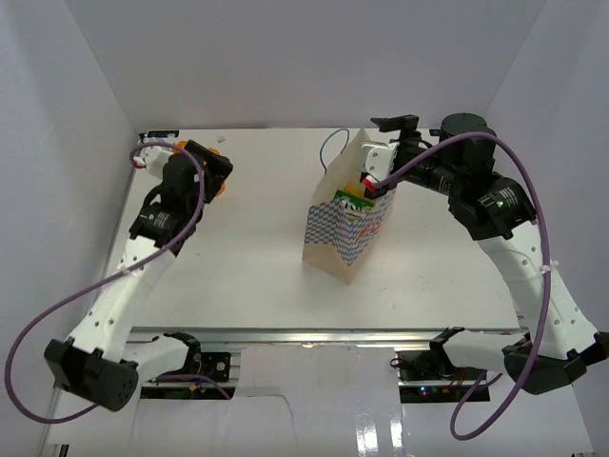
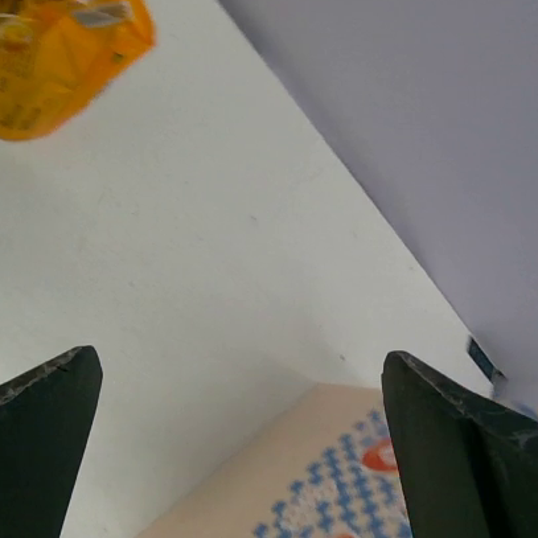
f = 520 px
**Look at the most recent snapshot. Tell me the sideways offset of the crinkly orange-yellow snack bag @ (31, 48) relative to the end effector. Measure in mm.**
left 137

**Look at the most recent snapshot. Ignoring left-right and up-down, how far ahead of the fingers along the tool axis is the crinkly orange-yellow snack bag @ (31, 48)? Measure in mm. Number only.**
242

